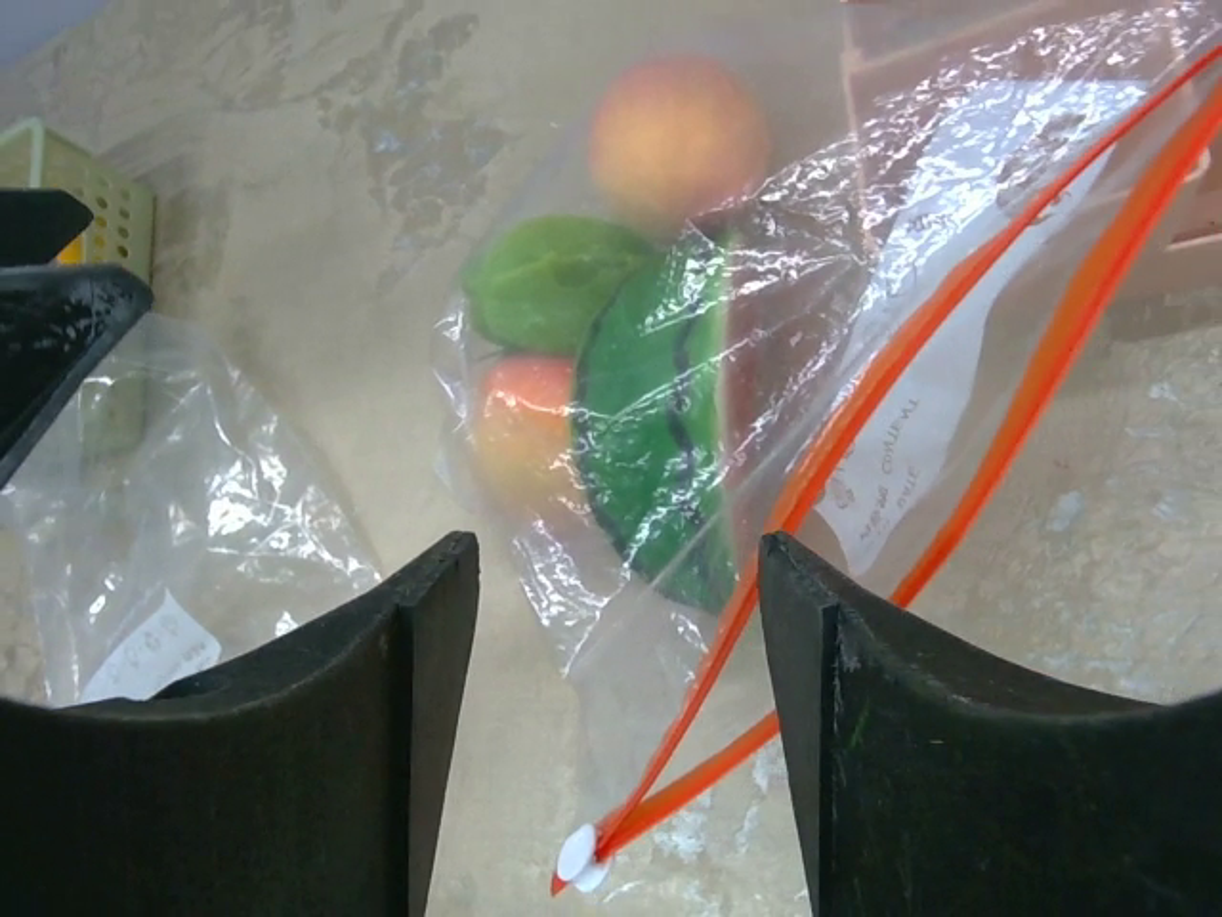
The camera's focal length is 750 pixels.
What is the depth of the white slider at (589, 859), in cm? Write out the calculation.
Physical size ≈ 1.3 cm
Endpoints: (564, 846), (608, 869)
Size in pixels = sqrt((608 - 564)^2 + (869 - 846)^2) = 50 px
Distance from the camera = focal length * physical size / size in pixels = 750 * 1.3 / 50 = 19.5 cm
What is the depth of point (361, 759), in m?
0.084
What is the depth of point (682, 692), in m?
0.317
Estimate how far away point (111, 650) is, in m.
0.476
